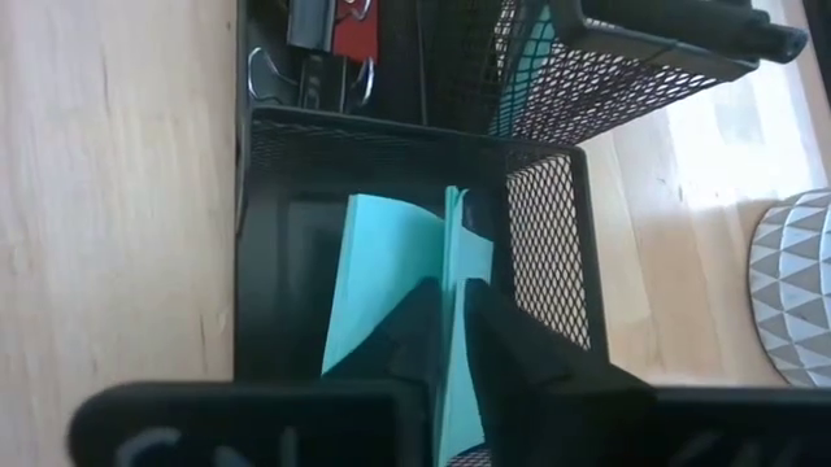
TCP lateral offset to the notepad at pixel 388,280 ... 1.7 cm to the left
vertical aim offset for the notepad at pixel 388,280, gripper frame ... 0.6 cm up
